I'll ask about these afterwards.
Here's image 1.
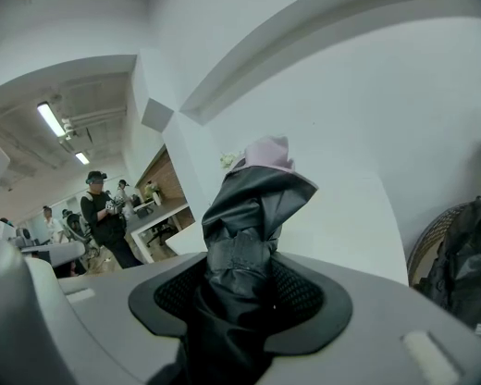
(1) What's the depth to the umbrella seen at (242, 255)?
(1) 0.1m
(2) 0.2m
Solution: 1
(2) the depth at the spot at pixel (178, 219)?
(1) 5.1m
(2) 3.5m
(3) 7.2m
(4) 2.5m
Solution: 4
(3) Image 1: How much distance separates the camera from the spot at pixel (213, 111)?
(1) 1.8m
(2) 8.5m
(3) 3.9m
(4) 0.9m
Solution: 4
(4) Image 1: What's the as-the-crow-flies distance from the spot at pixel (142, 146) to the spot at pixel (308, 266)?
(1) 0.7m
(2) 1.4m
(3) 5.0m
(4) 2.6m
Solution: 4
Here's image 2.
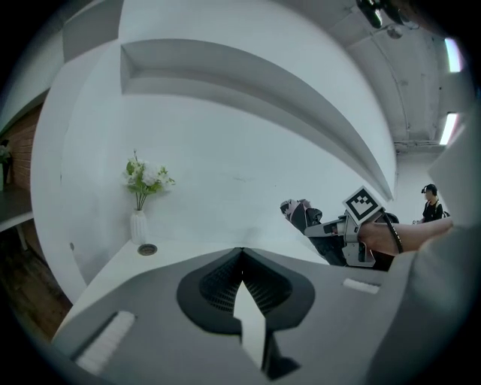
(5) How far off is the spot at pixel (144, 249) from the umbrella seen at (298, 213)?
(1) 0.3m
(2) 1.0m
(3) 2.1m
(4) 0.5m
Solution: 4
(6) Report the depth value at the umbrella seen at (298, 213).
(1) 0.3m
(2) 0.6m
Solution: 1
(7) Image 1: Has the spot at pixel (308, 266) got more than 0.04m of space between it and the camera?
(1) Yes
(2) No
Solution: 1
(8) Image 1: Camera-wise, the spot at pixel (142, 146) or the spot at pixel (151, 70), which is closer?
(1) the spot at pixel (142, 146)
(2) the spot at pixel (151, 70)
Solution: 2
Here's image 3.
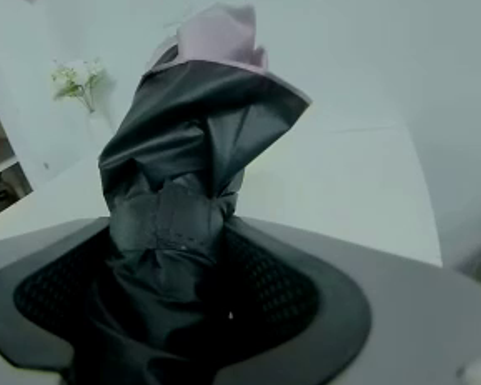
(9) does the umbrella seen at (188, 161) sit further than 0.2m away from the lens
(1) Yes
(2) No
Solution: 2
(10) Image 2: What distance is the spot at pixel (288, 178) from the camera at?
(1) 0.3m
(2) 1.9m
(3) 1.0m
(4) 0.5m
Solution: 4
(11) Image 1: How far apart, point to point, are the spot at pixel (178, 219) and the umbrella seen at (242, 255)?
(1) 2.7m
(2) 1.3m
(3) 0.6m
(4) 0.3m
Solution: 1
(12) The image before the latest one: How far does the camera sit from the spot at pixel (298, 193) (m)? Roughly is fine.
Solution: 0.5m.
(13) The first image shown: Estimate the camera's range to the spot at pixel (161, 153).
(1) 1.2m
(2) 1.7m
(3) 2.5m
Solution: 2
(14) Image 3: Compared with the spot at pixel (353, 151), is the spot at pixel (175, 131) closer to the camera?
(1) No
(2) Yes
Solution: 2
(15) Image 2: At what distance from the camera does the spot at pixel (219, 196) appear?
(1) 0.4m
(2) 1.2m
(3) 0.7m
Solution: 1
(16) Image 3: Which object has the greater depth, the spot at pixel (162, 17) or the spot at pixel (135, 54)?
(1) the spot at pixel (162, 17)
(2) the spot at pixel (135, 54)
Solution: 2
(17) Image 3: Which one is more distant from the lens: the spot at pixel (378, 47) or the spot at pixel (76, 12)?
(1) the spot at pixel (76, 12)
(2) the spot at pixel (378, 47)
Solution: 1
